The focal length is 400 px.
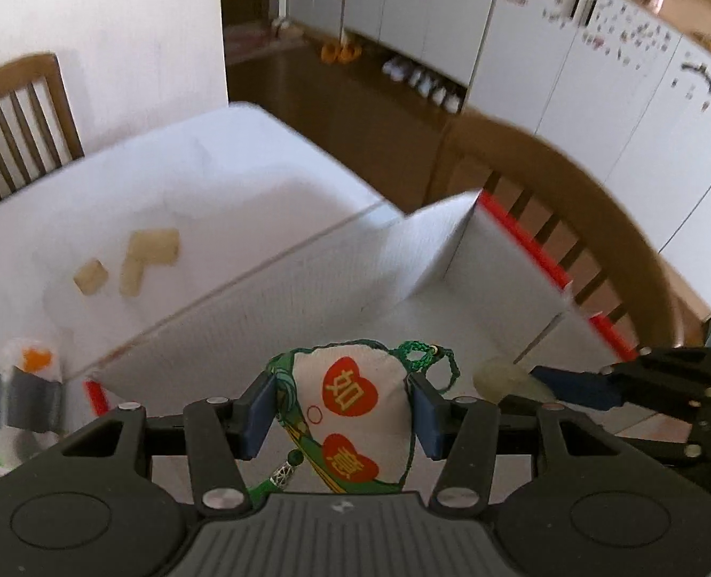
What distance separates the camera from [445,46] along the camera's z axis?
5.642ft

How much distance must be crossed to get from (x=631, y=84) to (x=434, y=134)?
0.998 metres

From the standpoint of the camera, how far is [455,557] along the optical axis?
46 mm

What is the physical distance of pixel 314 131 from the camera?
68.24 inches

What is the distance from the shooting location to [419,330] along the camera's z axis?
318mm

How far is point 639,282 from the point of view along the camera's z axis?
38.7 cm

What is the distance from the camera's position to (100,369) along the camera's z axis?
16.9 centimetres

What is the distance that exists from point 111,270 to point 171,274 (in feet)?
0.204

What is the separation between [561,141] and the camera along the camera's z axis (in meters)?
1.555

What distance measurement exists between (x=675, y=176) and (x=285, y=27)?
8.107ft

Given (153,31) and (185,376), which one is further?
(153,31)

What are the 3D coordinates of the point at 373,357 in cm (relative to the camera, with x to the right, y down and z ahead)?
(0.6, 2.3, 13.0)

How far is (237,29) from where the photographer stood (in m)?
2.341

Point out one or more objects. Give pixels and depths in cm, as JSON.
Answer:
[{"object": "white cloth pouch", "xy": [351, 410], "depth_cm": 12.4}, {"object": "white desk", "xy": [218, 181], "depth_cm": 39.6}, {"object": "small packet", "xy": [23, 394], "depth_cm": 21.6}, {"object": "open white box", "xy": [324, 293], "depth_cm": 25.2}]

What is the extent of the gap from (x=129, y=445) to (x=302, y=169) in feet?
1.264

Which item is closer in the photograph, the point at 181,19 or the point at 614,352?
the point at 614,352

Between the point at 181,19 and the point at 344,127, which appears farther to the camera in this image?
the point at 344,127

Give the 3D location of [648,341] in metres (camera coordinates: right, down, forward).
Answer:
(0.340, 0.062, 0.370)
